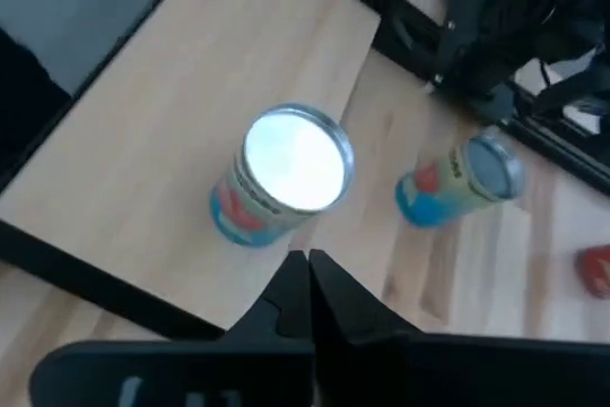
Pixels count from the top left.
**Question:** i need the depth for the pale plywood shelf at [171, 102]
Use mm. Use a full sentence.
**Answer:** Seen from the camera, the pale plywood shelf at [171, 102] lies at a depth of 289 mm.

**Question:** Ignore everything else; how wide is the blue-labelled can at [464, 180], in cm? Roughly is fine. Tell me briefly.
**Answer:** The blue-labelled can at [464, 180] has a width of 6 cm.

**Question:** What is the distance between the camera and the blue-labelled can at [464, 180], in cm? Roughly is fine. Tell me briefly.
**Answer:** The depth of the blue-labelled can at [464, 180] is 32 cm.

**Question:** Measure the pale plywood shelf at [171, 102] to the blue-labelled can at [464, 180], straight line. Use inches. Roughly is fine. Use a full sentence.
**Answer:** The direct distance between the pale plywood shelf at [171, 102] and the blue-labelled can at [464, 180] works out to 10 in.

